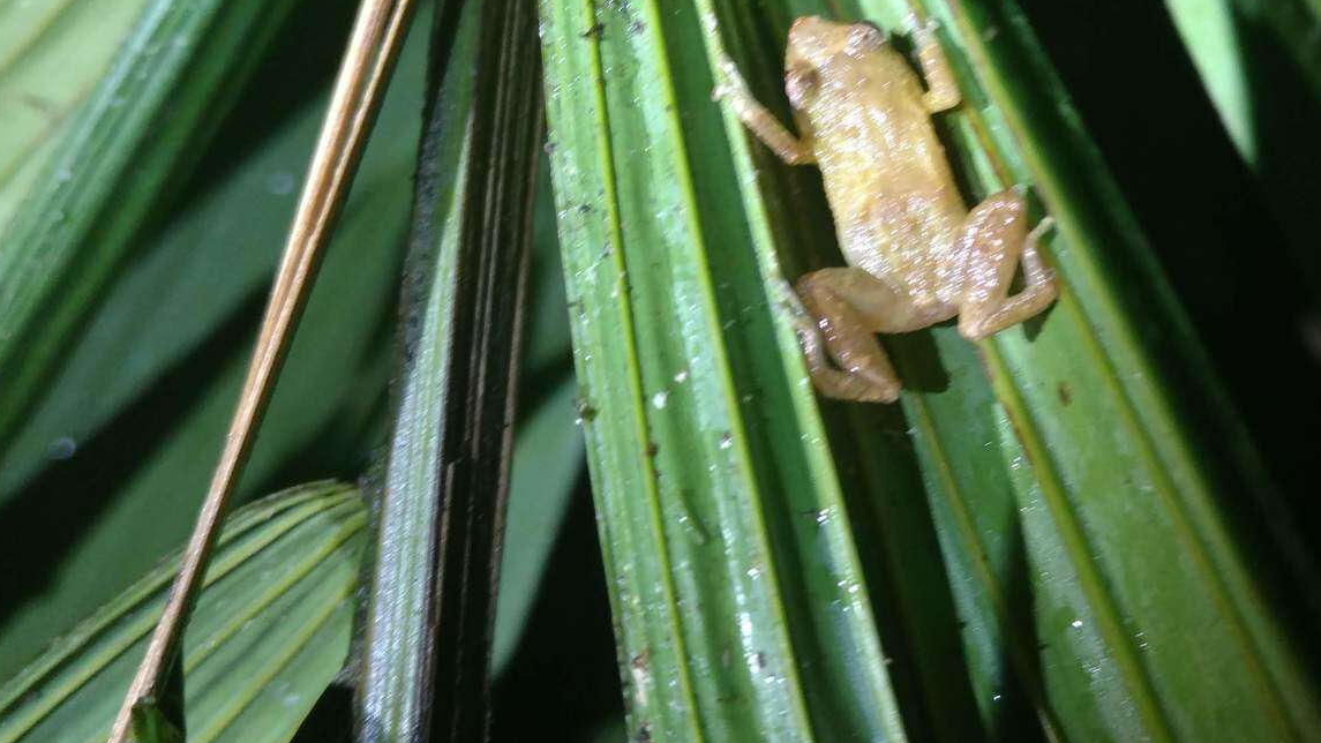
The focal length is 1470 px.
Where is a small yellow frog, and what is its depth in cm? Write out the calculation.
Position in the image: (891, 208)
Opposite edges: (825, 19), (900, 392)
Span in the image = √((900 − 825)² + (392 − 19)²) = 380 px
Physical span ≈ 2.5 cm
Distance from the camera = focal length × physical span ÷ span in the image = 1470 × 2.5 ÷ 380 = 9.7 cm
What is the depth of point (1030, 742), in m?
0.08
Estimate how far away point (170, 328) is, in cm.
13.5
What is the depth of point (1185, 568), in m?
0.08
